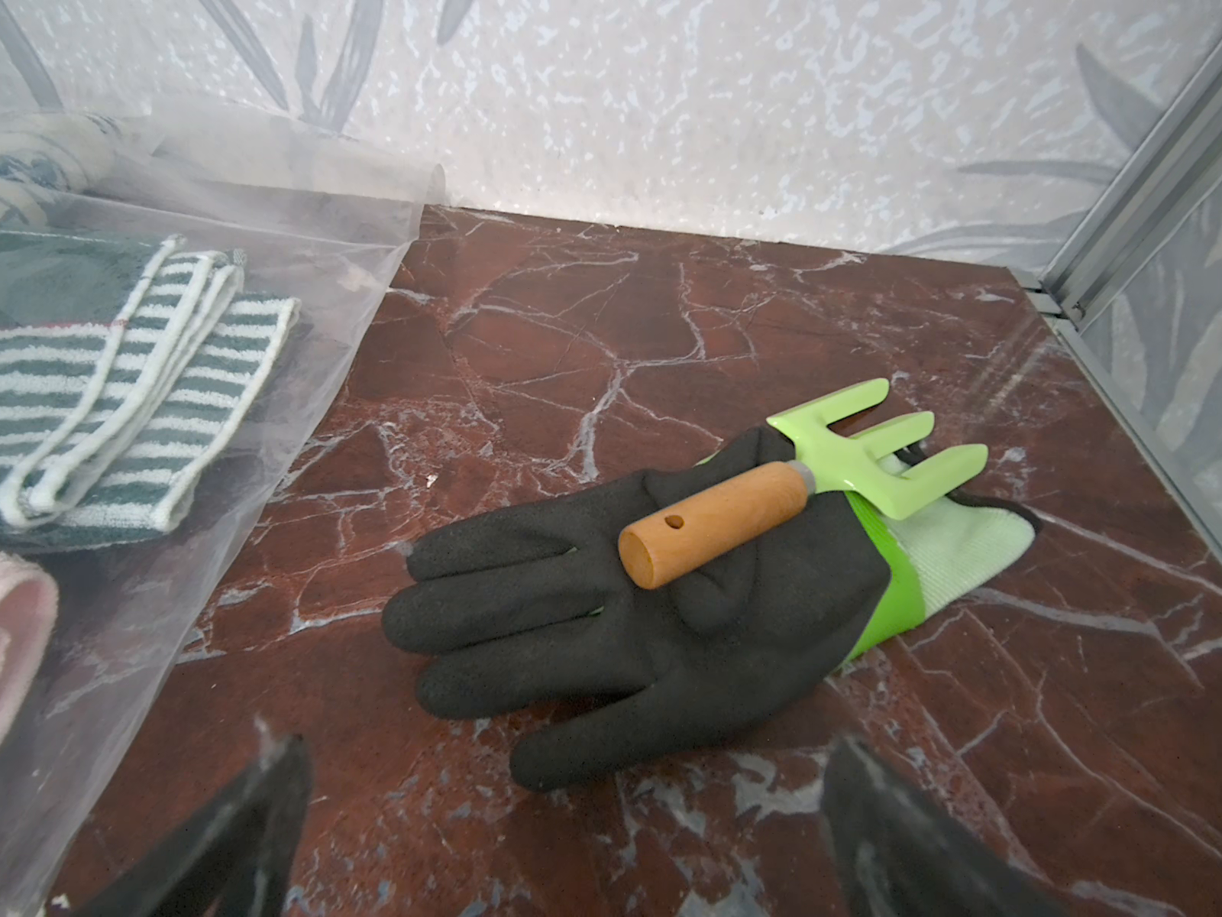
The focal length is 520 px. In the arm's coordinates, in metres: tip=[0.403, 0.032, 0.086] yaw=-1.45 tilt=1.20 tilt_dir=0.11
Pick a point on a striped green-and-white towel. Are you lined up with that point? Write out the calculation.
Striped green-and-white towel: at (59, 367)
Spot straight below the gripper: (560, 834)
Error right in the picture ≈ -0.225 m
Error up in the picture ≈ 0.153 m
Picture right, in the arm's axes = (cos(yaw), sin(yaw)) = (cos(-1.45), sin(-1.45)) = (0.121, -0.993)
Picture up, in the arm's axes = (-sin(yaw), cos(yaw)) = (0.993, 0.121)
Move = error right * picture right + error up * picture up = -0.225 * (0.121, -0.993) + 0.153 * (0.993, 0.121) = (0.125, 0.242) m
New position = tip + move = (0.403, 0.032) + (0.125, 0.242) = (0.528, 0.274) m
Distance to move = sqrt(0.125^2 + 0.242^2) = 0.272 m
Lined up (within 0.02 m)? 0.272 >= 0.02, so no
